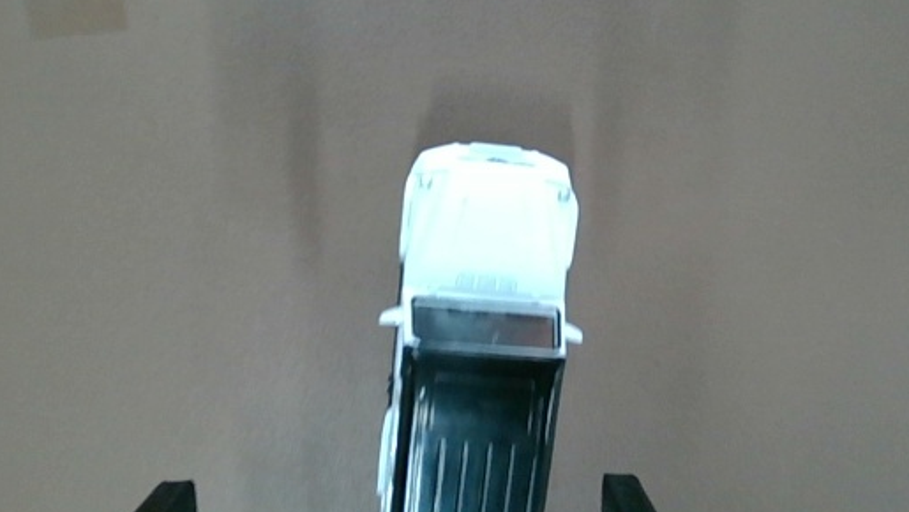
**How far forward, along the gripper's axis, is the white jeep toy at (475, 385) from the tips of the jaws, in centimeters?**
Approximately 1.5 centimeters

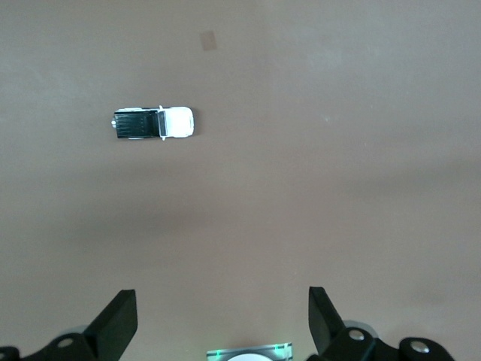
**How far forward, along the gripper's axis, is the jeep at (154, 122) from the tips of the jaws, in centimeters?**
Approximately 32.8 centimeters

